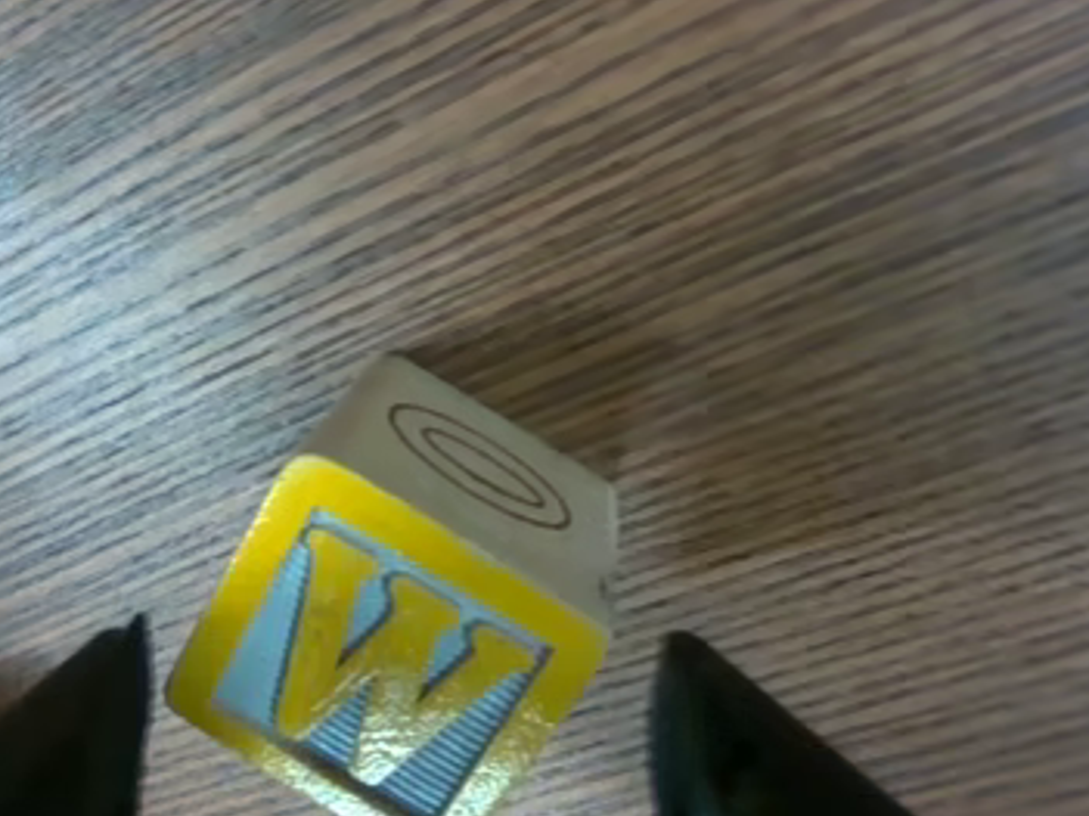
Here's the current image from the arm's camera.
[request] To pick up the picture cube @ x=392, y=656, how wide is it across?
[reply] 3.0 cm
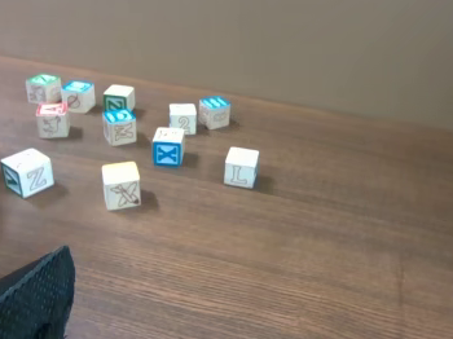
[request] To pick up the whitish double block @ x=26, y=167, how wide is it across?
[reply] 4.2 cm
